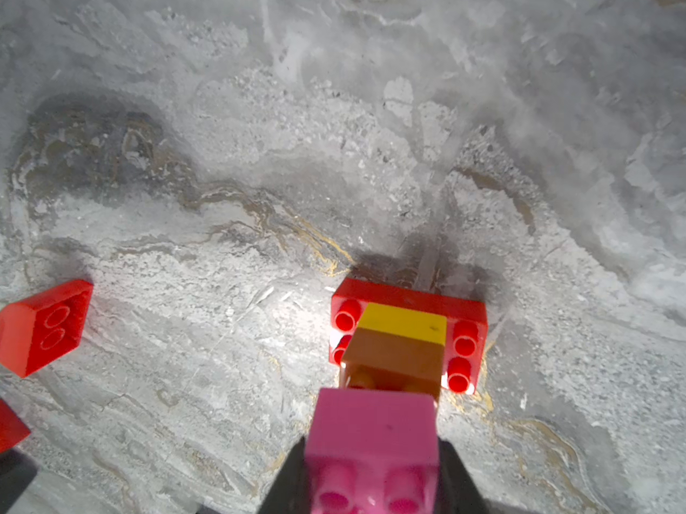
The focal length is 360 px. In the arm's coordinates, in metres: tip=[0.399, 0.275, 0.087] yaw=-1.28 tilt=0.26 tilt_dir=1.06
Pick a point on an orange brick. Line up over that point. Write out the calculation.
Orange brick: pixel (395, 359)
Spot straight below the gripper: (377, 464)
Offset right in the image ≈ 0.000 m
Offset up in the image ≈ 0.010 m
Image right, in the arm's axes = (cos(yaw), sin(yaw)) = (cos(-1.28), sin(-1.28)) = (0.287, -0.958)
Image up, in the arm's axes = (-sin(yaw), cos(yaw)) = (0.958, 0.287)
Move = offset right × image right + offset up × image up = 0.000 × (0.287, -0.958) + 0.010 × (0.958, 0.287) = (0.010, 0.003) m
New position = tip + move = (0.399, 0.275) + (0.010, 0.003) = (0.409, 0.278) m
Distance to move = √(0.010² + 0.003²) = 0.010 m
Lined up already (within 0.02 m)? 0.010 < 0.02, so yes
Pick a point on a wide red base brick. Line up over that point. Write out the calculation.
Wide red base brick: pixel (409, 293)
Spot straight below the gripper: (377, 464)
Offset right in the image ≈ 0.000 m
Offset up in the image ≈ 0.018 m
Image right, in the arm's axes = (cos(yaw), sin(yaw)) = (cos(-1.28), sin(-1.28)) = (0.287, -0.958)
Image up, in the arm's axes = (-sin(yaw), cos(yaw)) = (0.958, 0.287)
Move = offset right × image right + offset up × image up = 0.000 × (0.287, -0.958) + 0.018 × (0.958, 0.287) = (0.017, 0.005) m
New position = tip + move = (0.399, 0.275) + (0.017, 0.005) = (0.416, 0.280) m
Distance to move = √(0.017² + 0.005²) = 0.018 m
Lined up already (within 0.02 m)? 0.018 < 0.02, so yes
